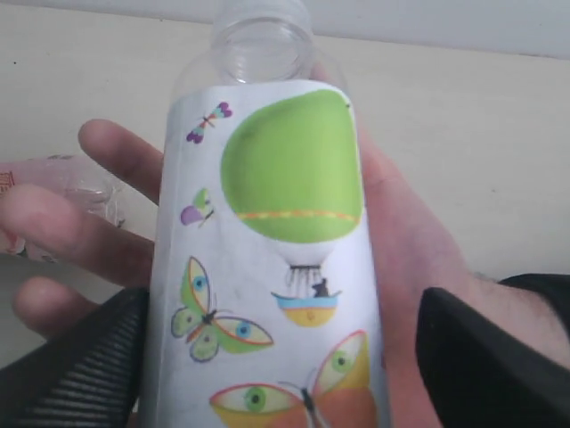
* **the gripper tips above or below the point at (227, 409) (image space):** above
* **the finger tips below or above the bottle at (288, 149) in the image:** below
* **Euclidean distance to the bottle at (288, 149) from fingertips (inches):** 1.9
